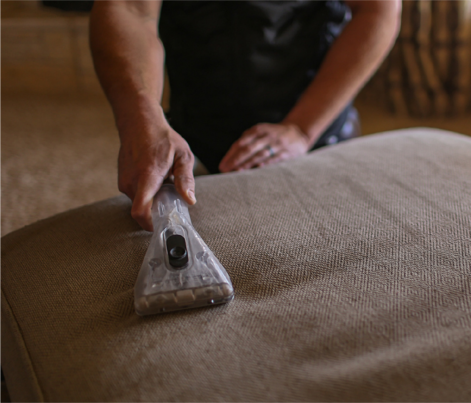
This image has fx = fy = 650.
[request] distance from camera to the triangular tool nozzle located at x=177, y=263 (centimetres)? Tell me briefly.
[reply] The camera is separated from the triangular tool nozzle located at x=177, y=263 by 68.0 centimetres.
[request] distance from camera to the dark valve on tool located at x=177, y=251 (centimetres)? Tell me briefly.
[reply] The camera is separated from the dark valve on tool located at x=177, y=251 by 69.0 centimetres.
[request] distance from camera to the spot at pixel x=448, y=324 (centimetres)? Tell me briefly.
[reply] The camera is separated from the spot at pixel x=448, y=324 by 62.4 centimetres.
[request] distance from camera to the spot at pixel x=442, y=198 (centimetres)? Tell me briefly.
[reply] The camera is separated from the spot at pixel x=442, y=198 by 80.3 centimetres.
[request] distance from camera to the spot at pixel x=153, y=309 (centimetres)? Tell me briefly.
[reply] The camera is separated from the spot at pixel x=153, y=309 by 65.4 centimetres.
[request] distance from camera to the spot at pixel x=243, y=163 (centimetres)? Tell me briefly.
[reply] The camera is separated from the spot at pixel x=243, y=163 by 103.1 centimetres.
